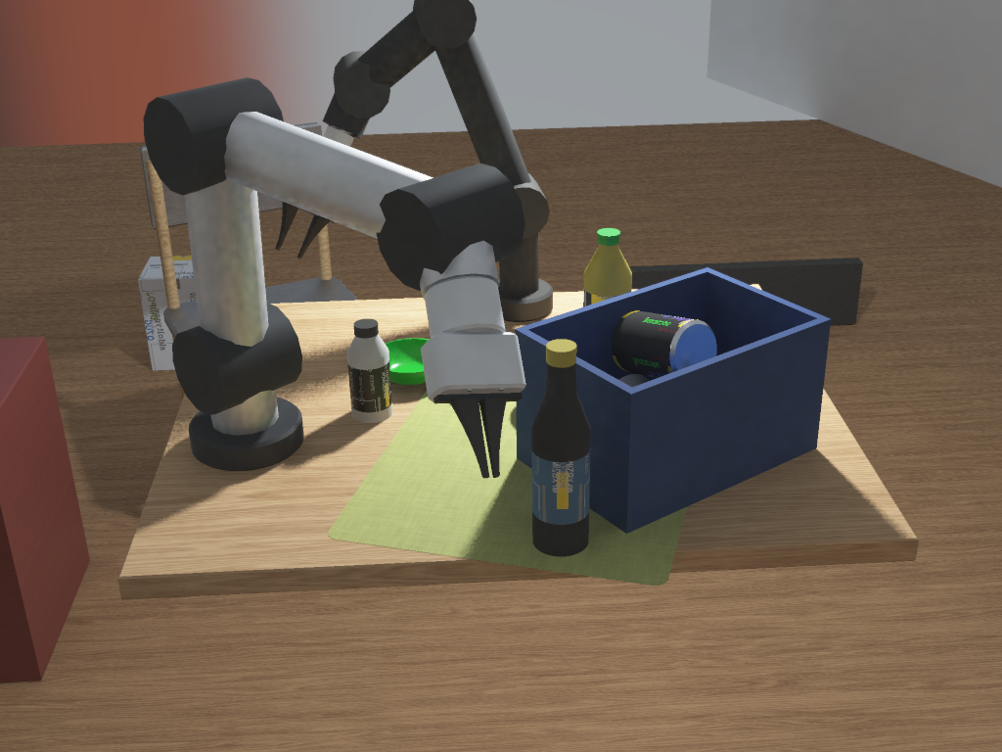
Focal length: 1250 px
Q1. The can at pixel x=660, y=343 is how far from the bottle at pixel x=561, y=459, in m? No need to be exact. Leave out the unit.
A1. 0.2

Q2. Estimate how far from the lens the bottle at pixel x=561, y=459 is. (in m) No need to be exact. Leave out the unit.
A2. 1.3

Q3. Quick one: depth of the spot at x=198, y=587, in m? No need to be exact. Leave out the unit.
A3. 1.3

